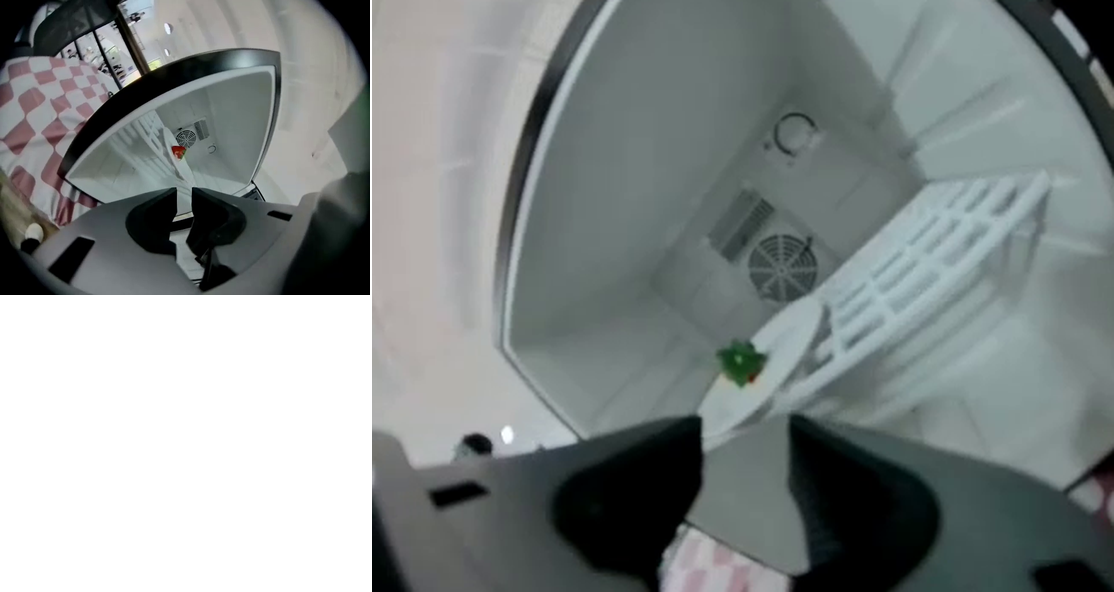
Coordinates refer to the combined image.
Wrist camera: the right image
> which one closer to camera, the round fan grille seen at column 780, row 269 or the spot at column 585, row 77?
Closer: the spot at column 585, row 77
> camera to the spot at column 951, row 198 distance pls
I'd estimate 14.2 centimeters.
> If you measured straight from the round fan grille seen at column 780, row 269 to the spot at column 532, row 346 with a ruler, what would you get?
Just about 27.7 centimeters.
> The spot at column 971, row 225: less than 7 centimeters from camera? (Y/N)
N.
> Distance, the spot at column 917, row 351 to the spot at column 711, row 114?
Looks like 34.6 centimeters.
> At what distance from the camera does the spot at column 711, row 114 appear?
That's 18.4 centimeters.
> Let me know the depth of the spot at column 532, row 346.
Depth: 21.1 centimeters.
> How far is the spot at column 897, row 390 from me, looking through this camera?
I'd say 31.0 centimeters.
